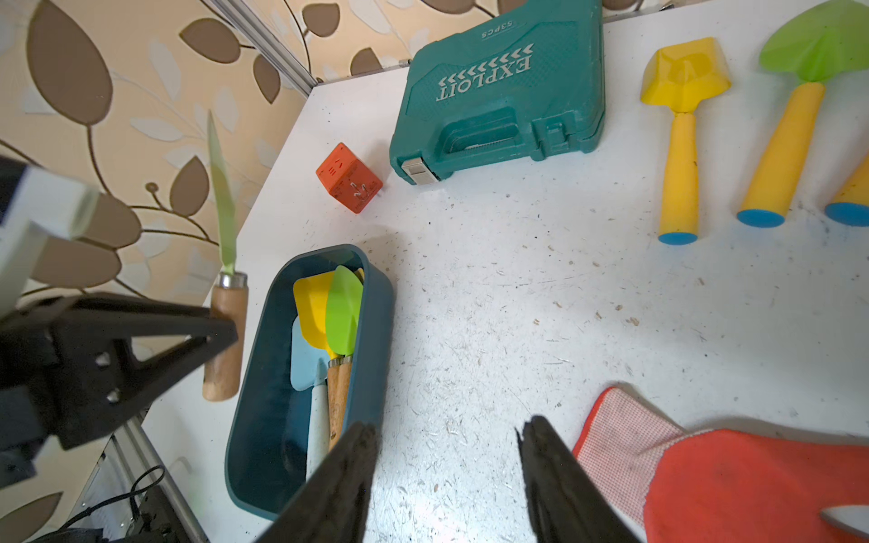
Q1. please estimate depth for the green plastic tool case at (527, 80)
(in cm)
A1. 31.0 centimeters

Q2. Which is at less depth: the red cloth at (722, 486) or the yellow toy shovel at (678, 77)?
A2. The red cloth

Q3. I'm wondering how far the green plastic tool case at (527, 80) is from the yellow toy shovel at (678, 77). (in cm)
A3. 13.1 centimeters

